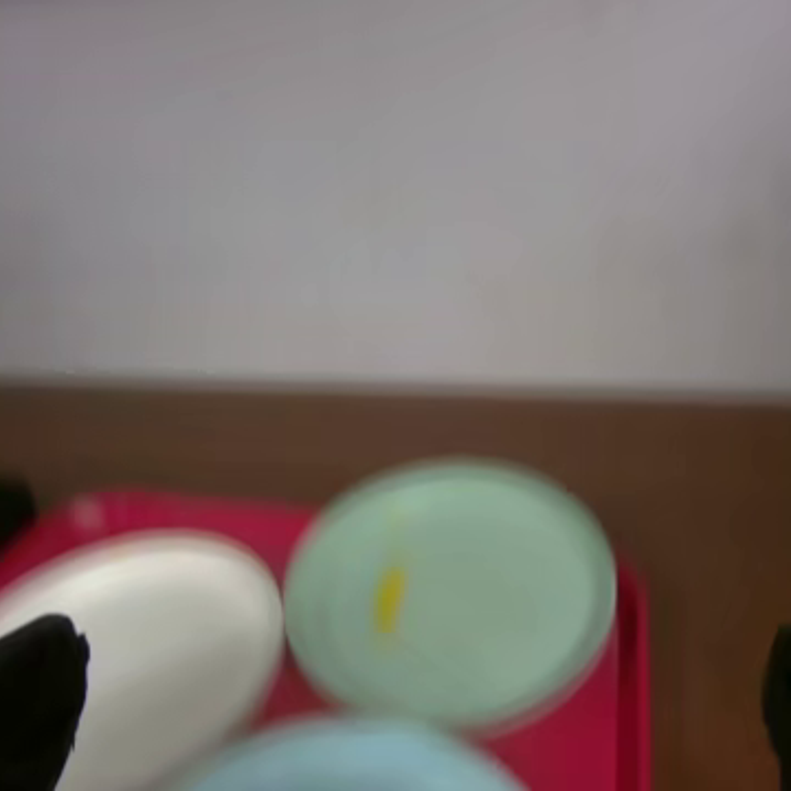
**Question:** Which way is the white plate at (x=170, y=594), left or right of the gripper jaws?
**Answer:** Left.

